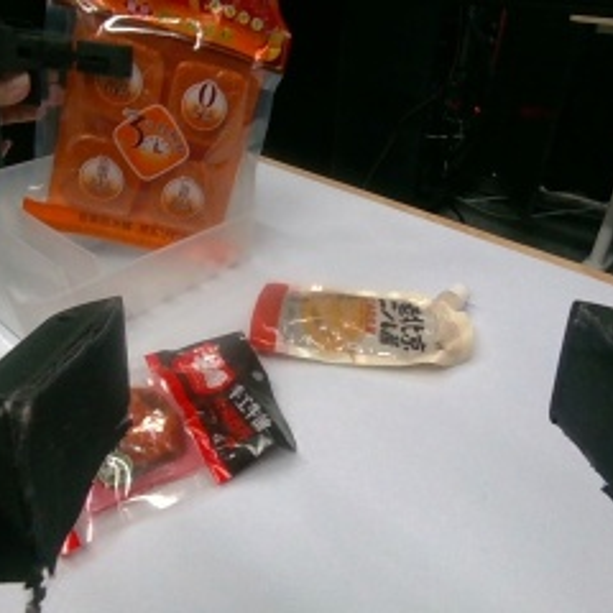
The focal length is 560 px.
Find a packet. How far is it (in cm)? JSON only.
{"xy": [366, 328], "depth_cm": 40.5}
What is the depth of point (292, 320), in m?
0.407
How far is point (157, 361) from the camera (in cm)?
37.4
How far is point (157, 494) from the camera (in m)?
0.302
